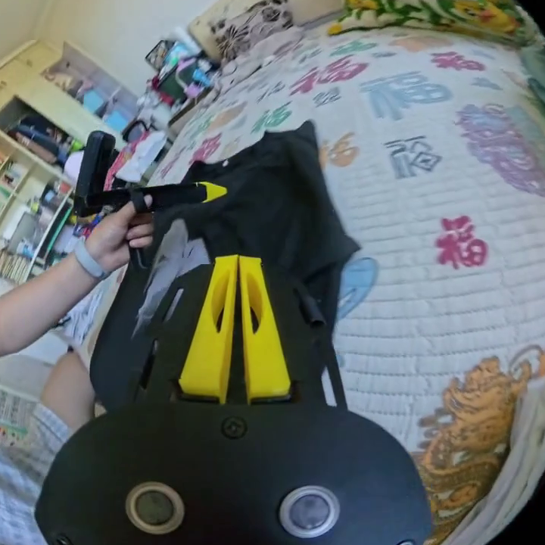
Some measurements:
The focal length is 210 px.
**Say which is more distant from the camera: the surface at (84, 275) or the surface at (387, 288).**
the surface at (84, 275)

**Say which is more distant from the camera: the surface at (414, 163) or the surface at (180, 178).**
the surface at (180, 178)

**Say which is more distant from the camera: the surface at (331, 269) or the surface at (152, 151).**
the surface at (152, 151)

**what is distance of the surface at (336, 272) to the camera
(Unit: centimeters)**
approximately 17cm

**Can you estimate how far the surface at (152, 151) is from the surface at (84, 275) in centimeters?**
approximately 123cm

**How far is the surface at (331, 269) located from the surface at (387, 288) in centimeters?**
approximately 5cm

